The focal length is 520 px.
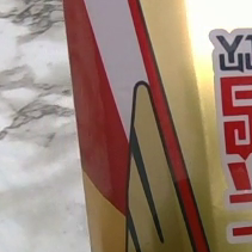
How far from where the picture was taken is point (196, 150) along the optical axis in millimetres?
90

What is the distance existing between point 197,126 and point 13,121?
31.1 centimetres

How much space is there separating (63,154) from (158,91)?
30.9 centimetres

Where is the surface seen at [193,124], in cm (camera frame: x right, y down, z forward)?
(1.2, 0.0, 9.0)

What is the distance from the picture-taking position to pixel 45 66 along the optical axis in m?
0.406

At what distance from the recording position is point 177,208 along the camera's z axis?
0.301ft

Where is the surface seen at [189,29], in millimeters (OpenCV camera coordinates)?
(11, -16, 89)

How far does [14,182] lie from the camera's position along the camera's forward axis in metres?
0.379

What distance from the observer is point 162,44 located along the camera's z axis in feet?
0.298

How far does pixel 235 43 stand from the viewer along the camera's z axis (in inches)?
3.47

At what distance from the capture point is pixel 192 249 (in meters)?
0.091

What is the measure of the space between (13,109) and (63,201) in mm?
71

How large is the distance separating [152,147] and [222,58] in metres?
0.020

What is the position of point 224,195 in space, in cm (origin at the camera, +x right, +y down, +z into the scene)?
(1.7, 1.2, 8.9)

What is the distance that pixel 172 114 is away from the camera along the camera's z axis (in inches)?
3.59

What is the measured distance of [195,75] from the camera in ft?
0.294
